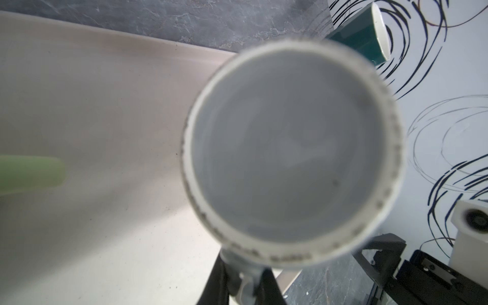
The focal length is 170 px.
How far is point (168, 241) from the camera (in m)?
0.14
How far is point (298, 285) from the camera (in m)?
0.24
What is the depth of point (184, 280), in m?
0.15
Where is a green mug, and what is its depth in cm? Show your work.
Pixel: (361, 33)
Endpoints: (349, 18), (382, 63)
Span in pixels = √((382 − 349)² + (63 − 18)²) = 56 px
True span ≈ 8.3 cm
Depth = focal length × true span ÷ span in pixels = 170 × 8.3 ÷ 56 = 25.2 cm
